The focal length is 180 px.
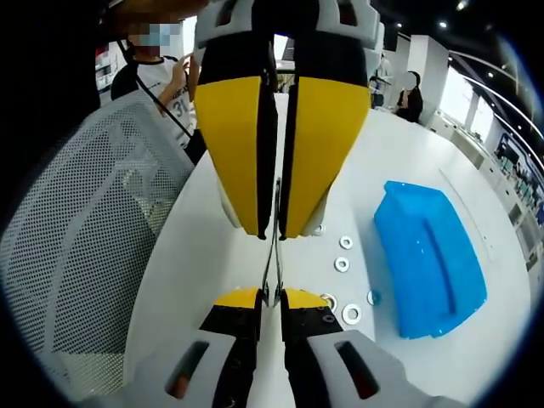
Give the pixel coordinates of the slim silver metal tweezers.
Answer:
(272, 246)

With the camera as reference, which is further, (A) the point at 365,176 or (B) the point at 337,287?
(A) the point at 365,176

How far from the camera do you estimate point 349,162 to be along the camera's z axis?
0.287m

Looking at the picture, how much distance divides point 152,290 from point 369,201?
0.280 m

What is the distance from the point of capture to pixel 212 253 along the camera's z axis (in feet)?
0.539

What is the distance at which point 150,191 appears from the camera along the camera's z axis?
20.2 centimetres

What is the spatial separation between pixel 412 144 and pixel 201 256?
1.963ft

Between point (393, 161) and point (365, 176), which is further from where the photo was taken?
point (393, 161)

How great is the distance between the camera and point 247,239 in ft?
0.585

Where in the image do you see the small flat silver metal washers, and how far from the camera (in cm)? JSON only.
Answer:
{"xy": [342, 264], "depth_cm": 16.2}

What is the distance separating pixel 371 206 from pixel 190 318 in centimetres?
24.3

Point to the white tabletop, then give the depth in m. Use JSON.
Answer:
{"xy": [196, 272], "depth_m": 0.149}

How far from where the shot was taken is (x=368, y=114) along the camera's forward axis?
1.796 ft

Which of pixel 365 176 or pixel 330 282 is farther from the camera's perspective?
pixel 365 176

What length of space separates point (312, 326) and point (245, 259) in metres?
0.108

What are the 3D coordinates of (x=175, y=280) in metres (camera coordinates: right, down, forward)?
(-0.093, 0.068, 0.141)

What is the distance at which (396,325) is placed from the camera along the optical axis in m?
0.113

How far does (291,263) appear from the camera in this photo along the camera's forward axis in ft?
0.532

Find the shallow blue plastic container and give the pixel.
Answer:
[429,259]

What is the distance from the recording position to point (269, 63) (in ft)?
0.128

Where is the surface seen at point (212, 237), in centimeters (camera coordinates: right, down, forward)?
(-6.4, 3.1, 17.7)
